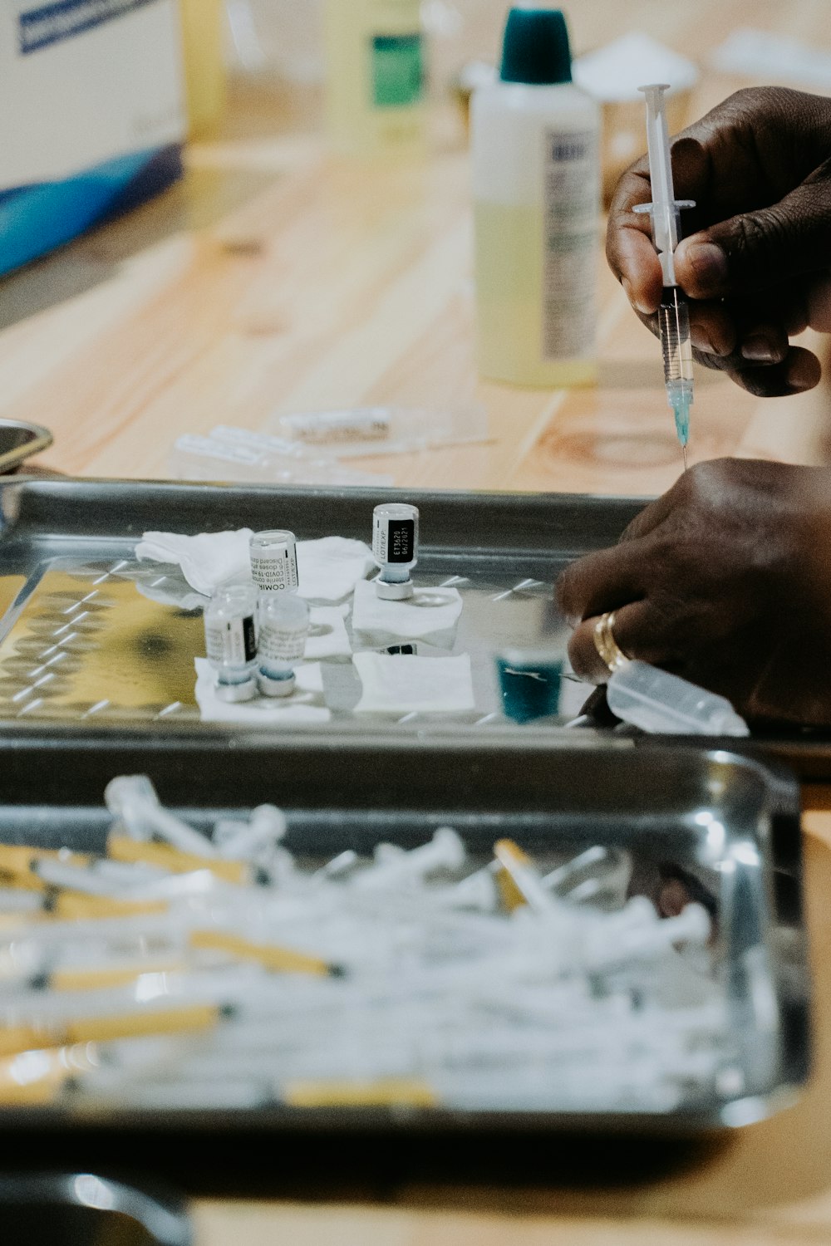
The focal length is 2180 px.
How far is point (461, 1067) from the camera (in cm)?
50.9
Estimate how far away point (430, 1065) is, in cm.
50.9
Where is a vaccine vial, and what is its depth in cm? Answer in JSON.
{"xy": [232, 640], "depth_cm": 63.5}
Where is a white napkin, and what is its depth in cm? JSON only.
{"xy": [233, 561], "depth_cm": 70.2}
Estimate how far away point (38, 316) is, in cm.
97.1
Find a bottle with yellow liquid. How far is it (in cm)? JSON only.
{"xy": [534, 211], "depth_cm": 84.1}
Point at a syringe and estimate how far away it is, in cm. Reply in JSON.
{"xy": [664, 247], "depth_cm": 72.1}
